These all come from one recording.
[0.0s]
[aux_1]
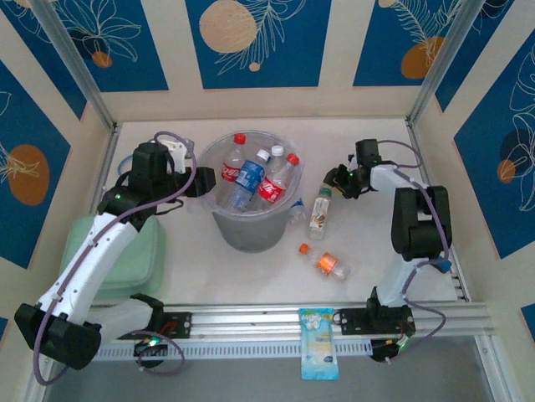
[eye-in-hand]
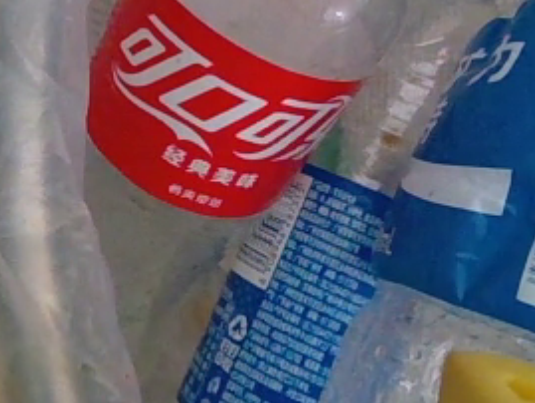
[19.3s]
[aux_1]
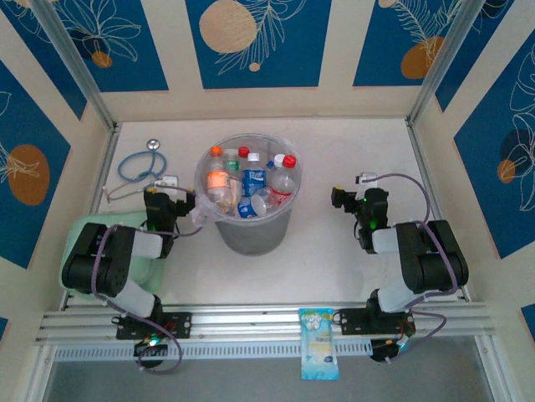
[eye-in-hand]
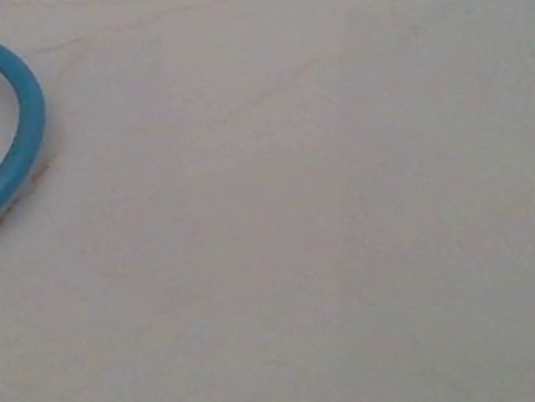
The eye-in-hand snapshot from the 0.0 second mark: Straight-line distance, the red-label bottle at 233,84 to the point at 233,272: 57 millimetres.
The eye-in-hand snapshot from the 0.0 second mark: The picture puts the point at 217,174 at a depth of 182 millimetres.
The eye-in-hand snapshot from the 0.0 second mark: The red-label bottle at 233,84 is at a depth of 168 millimetres.
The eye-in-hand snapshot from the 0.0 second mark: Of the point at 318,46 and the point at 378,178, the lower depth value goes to the point at 318,46.
